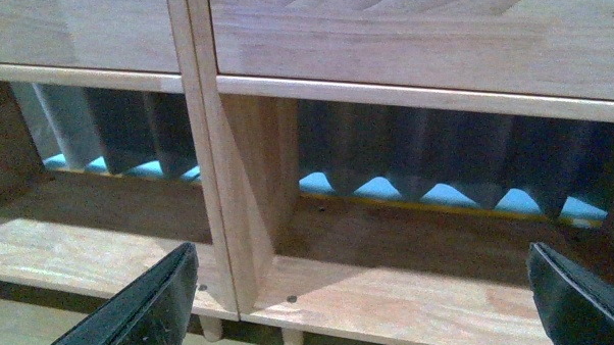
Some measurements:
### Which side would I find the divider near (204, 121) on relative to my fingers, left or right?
left

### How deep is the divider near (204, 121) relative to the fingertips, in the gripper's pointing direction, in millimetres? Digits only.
309

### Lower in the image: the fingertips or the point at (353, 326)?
the point at (353, 326)

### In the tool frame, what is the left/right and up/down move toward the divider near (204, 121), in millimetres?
134 left, 100 down

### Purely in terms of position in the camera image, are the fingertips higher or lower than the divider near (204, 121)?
lower

